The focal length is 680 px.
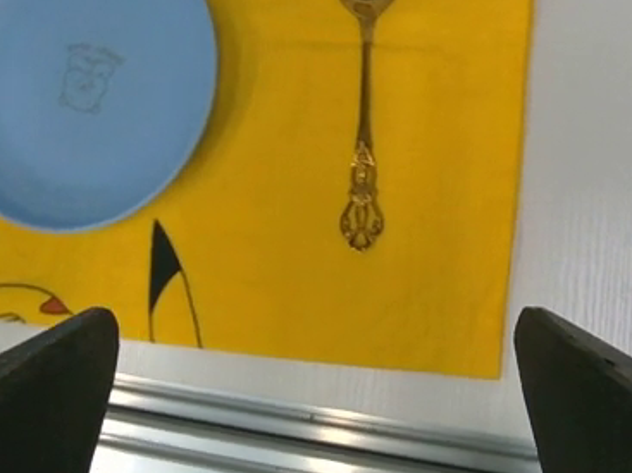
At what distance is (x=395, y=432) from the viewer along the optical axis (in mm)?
393

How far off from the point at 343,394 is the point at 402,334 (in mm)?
51

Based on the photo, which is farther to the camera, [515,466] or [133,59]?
[133,59]

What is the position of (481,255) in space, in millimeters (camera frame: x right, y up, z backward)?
(94, -11, -381)

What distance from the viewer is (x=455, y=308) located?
1.261 ft

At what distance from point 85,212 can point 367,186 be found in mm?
178

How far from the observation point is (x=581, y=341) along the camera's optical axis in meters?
0.118

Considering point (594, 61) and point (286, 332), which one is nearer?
point (594, 61)

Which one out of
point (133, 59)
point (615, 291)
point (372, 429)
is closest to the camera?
point (615, 291)

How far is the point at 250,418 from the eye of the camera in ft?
1.360

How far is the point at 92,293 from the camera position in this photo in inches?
17.30

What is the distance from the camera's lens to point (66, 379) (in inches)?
4.76

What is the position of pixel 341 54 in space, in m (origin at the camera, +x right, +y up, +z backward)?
(0.016, 0.109, -0.403)

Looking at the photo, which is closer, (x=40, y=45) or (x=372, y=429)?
(x=372, y=429)

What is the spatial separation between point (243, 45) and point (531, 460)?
297 mm

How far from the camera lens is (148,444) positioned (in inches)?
16.94

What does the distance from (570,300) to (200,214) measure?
22.4 cm

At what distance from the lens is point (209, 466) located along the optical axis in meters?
0.420

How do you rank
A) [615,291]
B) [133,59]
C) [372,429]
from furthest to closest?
[133,59]
[372,429]
[615,291]

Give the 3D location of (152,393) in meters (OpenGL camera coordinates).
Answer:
(-0.103, -0.099, -0.430)

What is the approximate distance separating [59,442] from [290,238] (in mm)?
294

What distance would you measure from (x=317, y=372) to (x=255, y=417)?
4.8 centimetres

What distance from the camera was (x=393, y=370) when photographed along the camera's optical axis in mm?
394
